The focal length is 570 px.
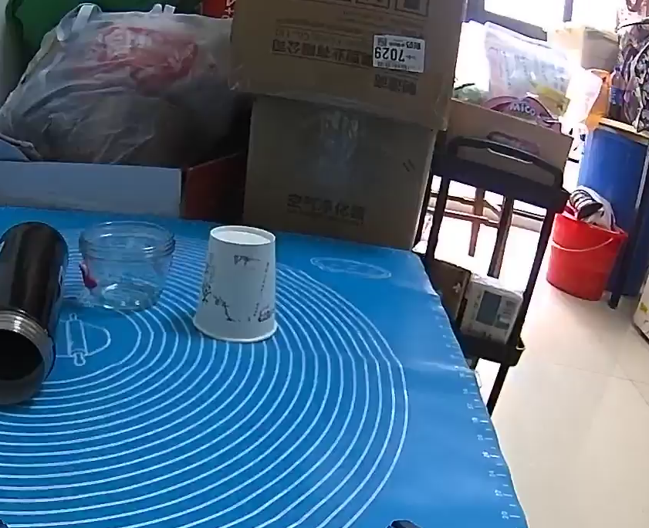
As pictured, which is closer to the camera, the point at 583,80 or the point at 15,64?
the point at 583,80

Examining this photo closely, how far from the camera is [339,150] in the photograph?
0.768 meters

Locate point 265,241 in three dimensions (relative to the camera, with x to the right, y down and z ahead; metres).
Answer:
(-0.046, -0.018, 0.452)

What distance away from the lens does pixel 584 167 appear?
241.4cm

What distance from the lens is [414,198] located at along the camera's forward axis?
2.565 ft

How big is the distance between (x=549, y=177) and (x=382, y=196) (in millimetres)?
254

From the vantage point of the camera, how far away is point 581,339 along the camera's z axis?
188.9 cm

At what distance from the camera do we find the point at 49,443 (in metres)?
0.298

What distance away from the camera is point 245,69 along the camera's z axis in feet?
2.177

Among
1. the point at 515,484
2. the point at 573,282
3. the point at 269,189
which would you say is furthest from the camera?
the point at 573,282

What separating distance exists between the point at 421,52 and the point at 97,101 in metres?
0.441

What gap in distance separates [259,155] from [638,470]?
1.148 metres

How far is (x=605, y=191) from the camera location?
2.291m

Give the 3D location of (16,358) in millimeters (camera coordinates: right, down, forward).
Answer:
(-198, 56, 331)

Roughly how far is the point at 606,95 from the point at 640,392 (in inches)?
52.21

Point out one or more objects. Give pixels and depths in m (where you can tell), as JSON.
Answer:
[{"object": "black flask", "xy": [15, 312], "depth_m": 0.323}, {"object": "glass jar", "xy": [127, 264]}, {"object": "red bucket", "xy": [585, 255], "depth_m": 2.193}]

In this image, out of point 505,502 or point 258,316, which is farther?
point 258,316

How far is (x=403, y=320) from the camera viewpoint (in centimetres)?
54.9
